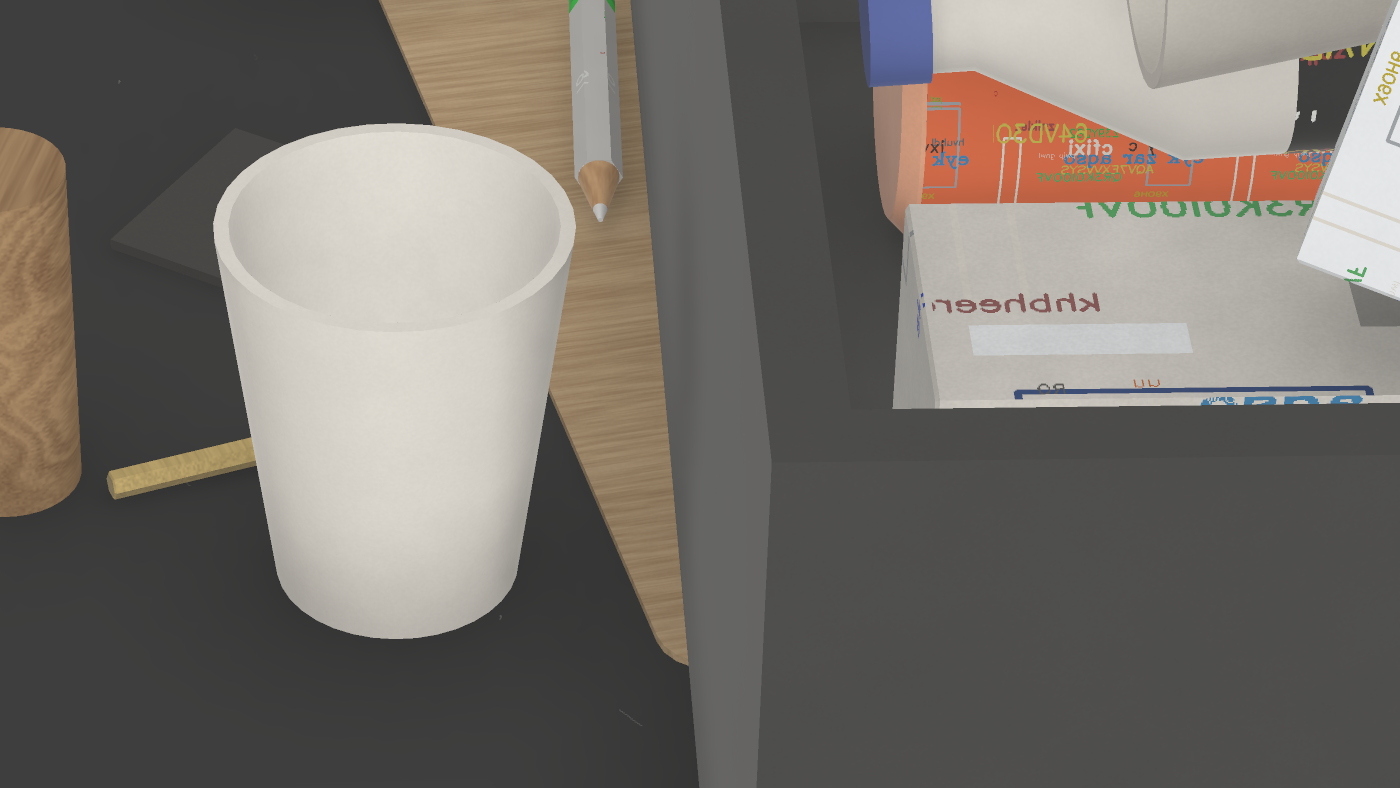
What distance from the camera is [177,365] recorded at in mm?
1141

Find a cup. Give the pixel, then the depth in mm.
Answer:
(395,407), 1023 mm

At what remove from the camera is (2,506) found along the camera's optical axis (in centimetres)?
109.5

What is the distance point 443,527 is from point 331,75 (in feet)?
0.701

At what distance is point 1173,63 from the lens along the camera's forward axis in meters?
1.013

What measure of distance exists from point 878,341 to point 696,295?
0.429 ft

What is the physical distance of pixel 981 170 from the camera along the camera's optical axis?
3.737 feet

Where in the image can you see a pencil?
(595,101)

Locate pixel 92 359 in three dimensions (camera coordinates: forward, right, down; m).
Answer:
(1.142, -0.132, -0.008)

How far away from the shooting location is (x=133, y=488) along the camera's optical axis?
1.101 m

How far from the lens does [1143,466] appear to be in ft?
2.766

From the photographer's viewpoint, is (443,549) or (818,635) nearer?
(818,635)

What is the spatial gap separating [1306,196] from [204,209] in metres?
0.247

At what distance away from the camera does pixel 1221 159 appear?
1141 mm

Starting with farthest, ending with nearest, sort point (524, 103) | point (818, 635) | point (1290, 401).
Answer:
point (524, 103), point (1290, 401), point (818, 635)

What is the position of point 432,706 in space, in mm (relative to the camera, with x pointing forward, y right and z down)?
(1052, -54, 63)

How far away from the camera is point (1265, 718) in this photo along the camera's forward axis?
87.7 centimetres

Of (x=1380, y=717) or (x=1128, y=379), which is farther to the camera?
(x=1128, y=379)

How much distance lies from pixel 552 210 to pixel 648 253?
0.131 metres
